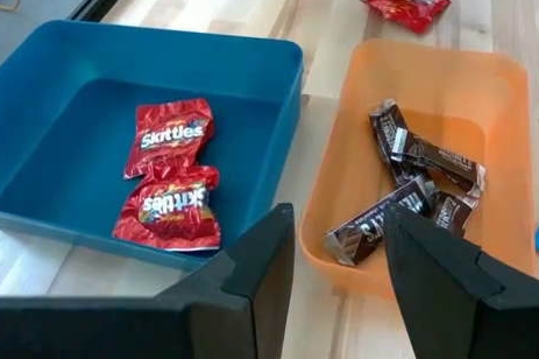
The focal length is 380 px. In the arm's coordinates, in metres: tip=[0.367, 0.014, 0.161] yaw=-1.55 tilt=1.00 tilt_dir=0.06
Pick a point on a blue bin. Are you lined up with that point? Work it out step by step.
Blue bin: pixel (47, 91)
Going straight down, the gripper lands at: (338, 337)
Error right in the image ≈ -0.266 m
Error up in the image ≈ 0.211 m
Image right, in the arm's axes = (cos(yaw), sin(yaw)) = (cos(-1.55), sin(-1.55)) = (0.021, -1.000)
Image up, in the arm's axes = (-sin(yaw), cos(yaw)) = (1.000, 0.021)
Move = error right · image right + error up · image up = -0.266 · (0.021, -1.000) + 0.211 · (1.000, 0.021) = (0.205, 0.270) m
New position = tip + move = (0.367, 0.014) + (0.205, 0.270) = (0.572, 0.284) m
Distance to move = √(0.205² + 0.270²) = 0.339 m
Lined up (within 0.02 m)? 0.339 ≥ 0.02, so no
